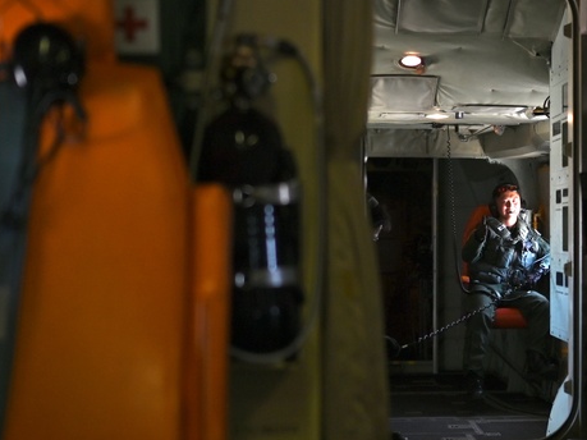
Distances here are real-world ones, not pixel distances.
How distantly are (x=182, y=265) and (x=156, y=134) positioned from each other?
0.89 feet

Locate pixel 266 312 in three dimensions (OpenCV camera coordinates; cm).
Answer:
(-6, 22, 213)

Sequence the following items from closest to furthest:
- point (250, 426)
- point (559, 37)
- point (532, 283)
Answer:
point (250, 426)
point (559, 37)
point (532, 283)

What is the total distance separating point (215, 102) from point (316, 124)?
271 mm

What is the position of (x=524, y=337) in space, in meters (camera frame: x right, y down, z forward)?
(2.41, 1.22, 9.27)

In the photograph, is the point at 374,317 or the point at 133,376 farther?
the point at 374,317

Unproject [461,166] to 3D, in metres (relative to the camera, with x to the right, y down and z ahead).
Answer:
(1.96, -0.62, 10.54)

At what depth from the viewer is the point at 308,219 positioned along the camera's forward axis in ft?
8.27

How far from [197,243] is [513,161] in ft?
29.0

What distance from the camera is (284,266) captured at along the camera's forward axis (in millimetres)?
2115

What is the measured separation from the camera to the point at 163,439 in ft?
5.76

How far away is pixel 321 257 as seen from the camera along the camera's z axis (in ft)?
8.26

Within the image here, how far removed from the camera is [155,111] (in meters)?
1.90

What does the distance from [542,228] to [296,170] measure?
28.4 ft

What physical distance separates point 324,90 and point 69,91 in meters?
0.95

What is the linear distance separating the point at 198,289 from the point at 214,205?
6.8 inches

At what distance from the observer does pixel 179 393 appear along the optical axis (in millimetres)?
1783

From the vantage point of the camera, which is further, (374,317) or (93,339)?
(374,317)

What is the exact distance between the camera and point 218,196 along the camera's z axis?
187 centimetres

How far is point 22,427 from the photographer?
5.84 ft

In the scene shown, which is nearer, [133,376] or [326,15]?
[133,376]

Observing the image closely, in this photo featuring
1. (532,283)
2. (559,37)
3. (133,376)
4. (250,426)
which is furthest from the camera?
(532,283)

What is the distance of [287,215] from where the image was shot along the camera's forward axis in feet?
7.00
